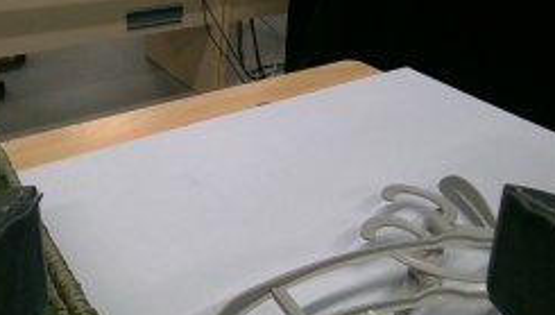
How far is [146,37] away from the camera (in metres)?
2.188

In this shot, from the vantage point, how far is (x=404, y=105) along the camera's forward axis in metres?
0.664

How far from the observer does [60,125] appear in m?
1.651

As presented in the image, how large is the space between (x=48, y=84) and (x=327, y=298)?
72.96 inches

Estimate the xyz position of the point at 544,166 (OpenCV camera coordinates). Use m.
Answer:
(0.287, 0.011, 0.572)

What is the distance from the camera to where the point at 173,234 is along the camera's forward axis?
0.396m

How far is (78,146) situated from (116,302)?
237 millimetres

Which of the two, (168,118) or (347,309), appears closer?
(347,309)

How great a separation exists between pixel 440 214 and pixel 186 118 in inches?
11.96

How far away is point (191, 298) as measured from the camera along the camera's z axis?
343 millimetres

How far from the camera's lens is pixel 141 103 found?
1.863 metres

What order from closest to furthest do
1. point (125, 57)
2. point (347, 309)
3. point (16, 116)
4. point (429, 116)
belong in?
point (347, 309) < point (429, 116) < point (16, 116) < point (125, 57)

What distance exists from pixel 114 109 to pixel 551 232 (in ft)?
6.037

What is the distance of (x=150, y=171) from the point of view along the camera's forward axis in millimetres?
468

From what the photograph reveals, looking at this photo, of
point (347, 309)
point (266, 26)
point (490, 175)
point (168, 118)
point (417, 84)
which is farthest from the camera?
point (266, 26)

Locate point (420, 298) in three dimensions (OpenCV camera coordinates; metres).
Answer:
(0.096, 0.096, 0.346)

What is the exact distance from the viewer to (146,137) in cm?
54.6

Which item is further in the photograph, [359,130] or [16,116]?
[16,116]

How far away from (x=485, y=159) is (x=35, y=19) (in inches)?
50.37

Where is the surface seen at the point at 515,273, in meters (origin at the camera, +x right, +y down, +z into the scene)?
(0.042, 0.021, 0.093)

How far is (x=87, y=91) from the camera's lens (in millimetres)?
1891

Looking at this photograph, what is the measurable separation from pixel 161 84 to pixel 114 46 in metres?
0.475
